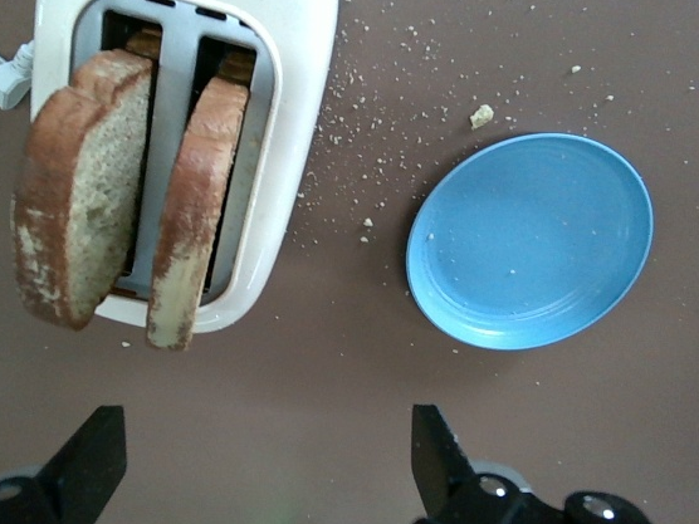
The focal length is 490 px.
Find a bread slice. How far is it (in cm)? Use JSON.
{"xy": [74, 200], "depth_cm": 16.7}
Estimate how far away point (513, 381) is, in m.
0.486
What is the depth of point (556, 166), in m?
0.380
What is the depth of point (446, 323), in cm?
43.2
